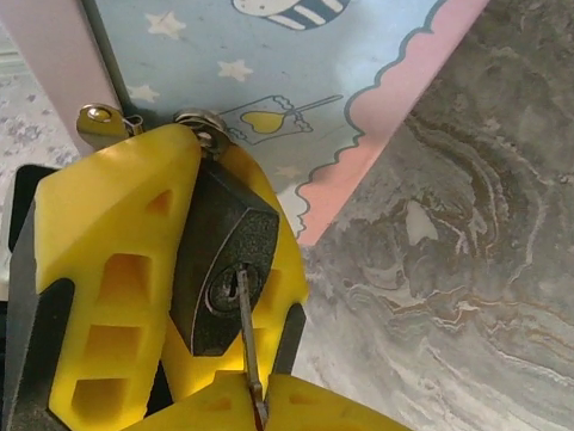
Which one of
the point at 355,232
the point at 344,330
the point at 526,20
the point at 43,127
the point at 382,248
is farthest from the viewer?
the point at 43,127

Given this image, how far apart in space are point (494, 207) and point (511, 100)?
0.032 metres

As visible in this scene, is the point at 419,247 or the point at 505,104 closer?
the point at 505,104

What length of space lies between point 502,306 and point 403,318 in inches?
2.71

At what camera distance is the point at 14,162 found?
0.705m

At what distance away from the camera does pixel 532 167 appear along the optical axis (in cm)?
12.9

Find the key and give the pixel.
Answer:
[245,320]

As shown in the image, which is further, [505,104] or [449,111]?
[449,111]

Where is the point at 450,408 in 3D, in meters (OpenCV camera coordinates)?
(0.065, 0.078, 0.189)

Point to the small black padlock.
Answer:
(217,260)

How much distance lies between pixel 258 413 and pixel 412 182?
0.133 m

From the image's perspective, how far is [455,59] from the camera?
0.495 ft

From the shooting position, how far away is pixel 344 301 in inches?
11.28

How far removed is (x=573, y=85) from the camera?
0.370ft

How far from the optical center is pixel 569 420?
131mm

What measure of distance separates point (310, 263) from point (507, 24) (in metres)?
0.230

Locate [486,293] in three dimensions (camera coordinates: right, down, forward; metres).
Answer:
(0.065, 0.025, 0.156)

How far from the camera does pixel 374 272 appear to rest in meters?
0.237

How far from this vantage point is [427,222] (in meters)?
0.182
